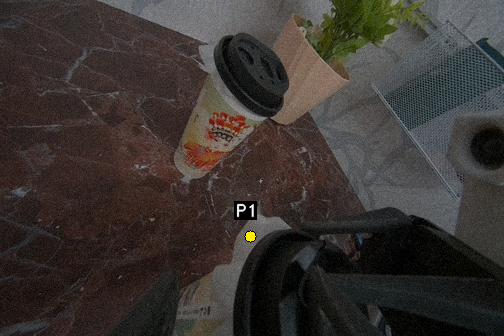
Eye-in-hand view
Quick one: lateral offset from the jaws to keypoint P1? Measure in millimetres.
6 millimetres to the right
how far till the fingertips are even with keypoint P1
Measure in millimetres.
30 millimetres
